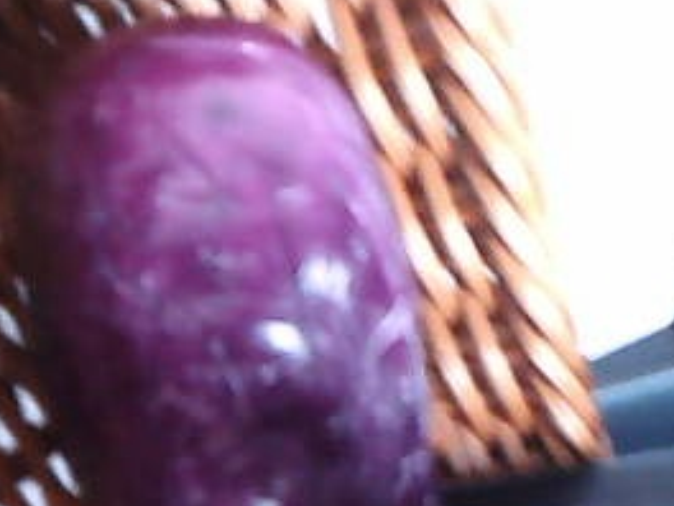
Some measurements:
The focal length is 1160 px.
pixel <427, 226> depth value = 13.6 cm
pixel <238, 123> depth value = 10.3 cm
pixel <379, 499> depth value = 10.5 cm
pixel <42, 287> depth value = 10.3 cm
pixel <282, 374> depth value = 10.0 cm
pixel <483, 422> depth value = 14.3 cm
